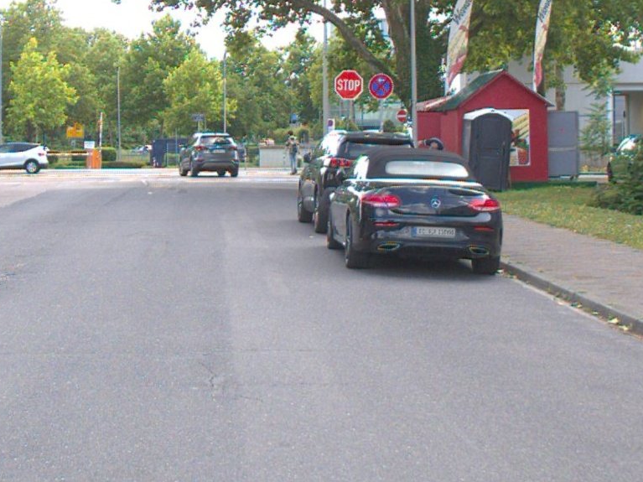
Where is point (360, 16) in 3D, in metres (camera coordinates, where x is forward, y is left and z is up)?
(48.46, -1.37, 7.65)

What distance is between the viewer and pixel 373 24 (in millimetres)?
48884

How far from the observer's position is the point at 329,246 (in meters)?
19.5

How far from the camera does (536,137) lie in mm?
38843

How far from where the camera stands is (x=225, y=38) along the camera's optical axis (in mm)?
49738

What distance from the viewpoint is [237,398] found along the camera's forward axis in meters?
8.10

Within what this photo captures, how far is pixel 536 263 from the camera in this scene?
1682 centimetres

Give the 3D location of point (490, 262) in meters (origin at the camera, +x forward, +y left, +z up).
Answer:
(16.48, -1.98, -0.23)

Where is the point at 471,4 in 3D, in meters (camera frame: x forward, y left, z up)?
(43.93, -4.80, 7.24)

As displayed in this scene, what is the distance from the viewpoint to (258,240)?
801 inches

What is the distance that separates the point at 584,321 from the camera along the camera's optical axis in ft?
40.7

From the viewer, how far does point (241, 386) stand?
862cm
